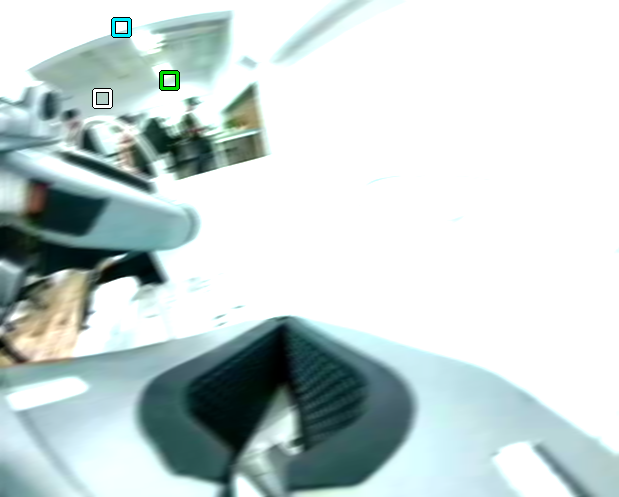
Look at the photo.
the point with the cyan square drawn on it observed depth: 108 cm
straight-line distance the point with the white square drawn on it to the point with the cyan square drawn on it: 359 cm
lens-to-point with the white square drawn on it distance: 306 cm
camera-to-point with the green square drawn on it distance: 353 cm
